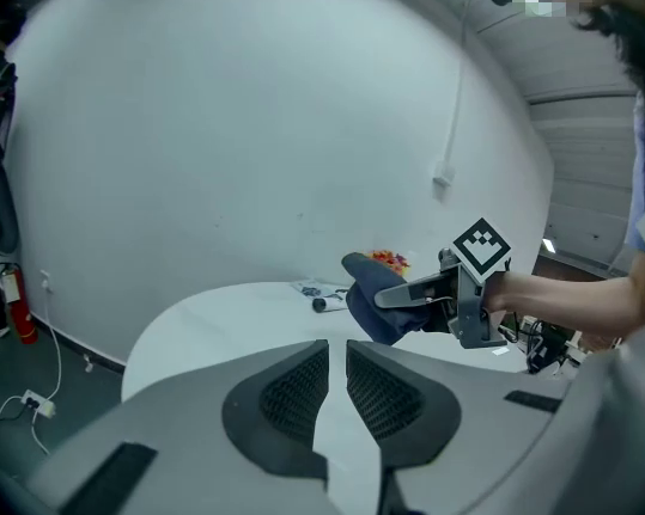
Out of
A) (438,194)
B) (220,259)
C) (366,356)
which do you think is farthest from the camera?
(438,194)

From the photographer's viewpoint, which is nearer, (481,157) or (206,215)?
(206,215)

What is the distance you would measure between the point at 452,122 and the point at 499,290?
882 mm

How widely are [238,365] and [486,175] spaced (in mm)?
1248

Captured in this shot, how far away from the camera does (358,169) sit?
0.577 m

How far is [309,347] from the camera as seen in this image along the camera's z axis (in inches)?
3.91

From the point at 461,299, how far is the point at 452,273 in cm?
3.3

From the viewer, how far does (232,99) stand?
0.423m

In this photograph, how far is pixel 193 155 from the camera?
0.451m

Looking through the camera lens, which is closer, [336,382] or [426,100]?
[336,382]

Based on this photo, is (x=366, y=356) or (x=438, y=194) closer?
(x=366, y=356)

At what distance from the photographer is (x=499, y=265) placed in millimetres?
146

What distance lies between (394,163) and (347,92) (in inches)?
12.05

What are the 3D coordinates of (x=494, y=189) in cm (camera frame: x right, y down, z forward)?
(101.3, -40.4, 76.2)

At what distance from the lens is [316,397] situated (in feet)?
0.300

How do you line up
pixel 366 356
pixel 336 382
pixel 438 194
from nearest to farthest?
pixel 366 356, pixel 336 382, pixel 438 194

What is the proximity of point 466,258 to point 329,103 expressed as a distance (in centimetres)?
62.2

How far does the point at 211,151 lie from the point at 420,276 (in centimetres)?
96.0

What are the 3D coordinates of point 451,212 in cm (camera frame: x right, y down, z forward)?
(61.1, -21.6, 72.3)

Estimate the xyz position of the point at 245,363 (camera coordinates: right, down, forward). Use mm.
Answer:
(-37, 51, 78)

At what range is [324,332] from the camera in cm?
39.3

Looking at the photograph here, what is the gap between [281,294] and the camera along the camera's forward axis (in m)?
0.499

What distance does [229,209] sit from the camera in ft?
1.725
